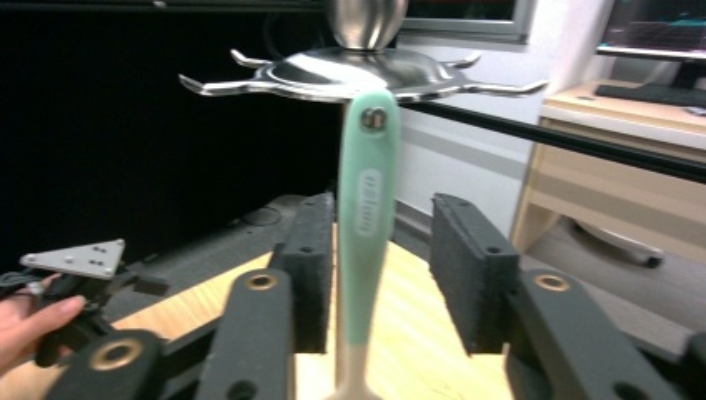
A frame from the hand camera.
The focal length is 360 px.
Q: Which object, the spot at pixel <318, 162> or the handle at <367, 219>, has more distance to the camera?
A: spot at pixel <318, 162>
Q: Can you tell how far the spot at pixel <132, 165> is from the camera, in feet? Leave out the unit.
A: 5
Q: Along the viewing direction, how far away is the spot at pixel <44, 169>, in feet? Leave out the unit.
A: 4
Q: Tell me how far into the scene the spot at pixel <608, 217> sits, measured from the camera. I need it in feet. Leave out the unit.
A: 4
Q: Farther one, the spot at pixel <660, 317> or the spot at pixel <120, 250>?
A: spot at pixel <660, 317>
Q: Judge whether the spot at pixel <55, 347> lies more than 3 ft away from the camera. Reply YES or NO.
A: NO
